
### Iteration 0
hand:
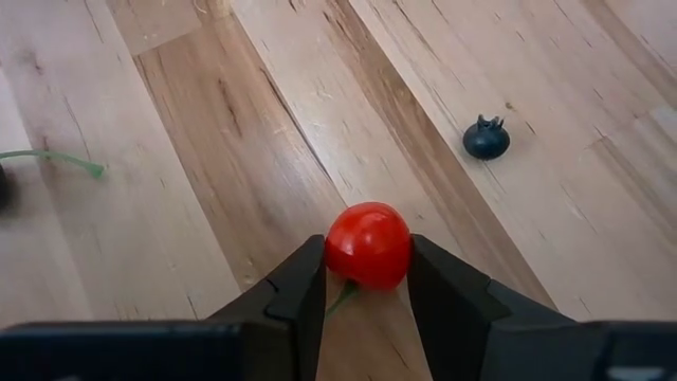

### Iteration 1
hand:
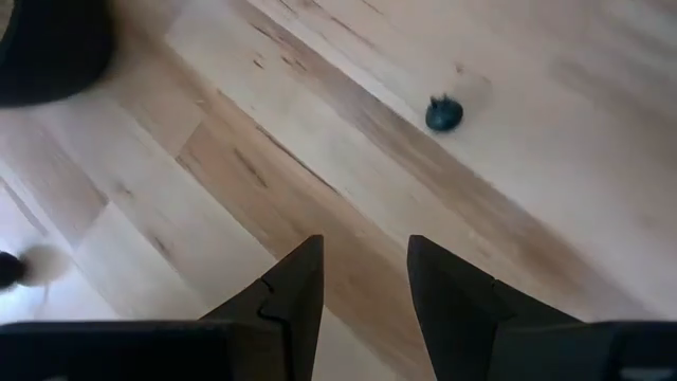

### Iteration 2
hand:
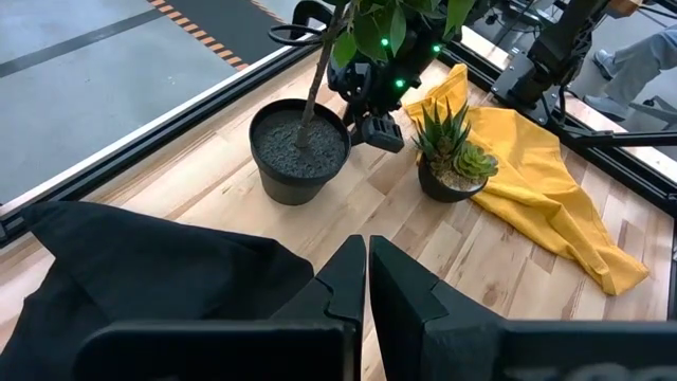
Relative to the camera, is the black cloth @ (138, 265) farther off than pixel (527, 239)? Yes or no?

No

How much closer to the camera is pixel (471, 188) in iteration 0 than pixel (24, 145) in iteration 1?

87 mm

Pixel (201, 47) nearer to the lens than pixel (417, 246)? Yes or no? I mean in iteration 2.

No

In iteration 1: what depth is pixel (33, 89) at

166 mm

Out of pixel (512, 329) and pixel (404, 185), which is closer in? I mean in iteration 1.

Pixel (512, 329)

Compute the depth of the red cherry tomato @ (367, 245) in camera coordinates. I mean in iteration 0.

99 mm

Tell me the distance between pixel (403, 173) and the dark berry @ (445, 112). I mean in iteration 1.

31 mm

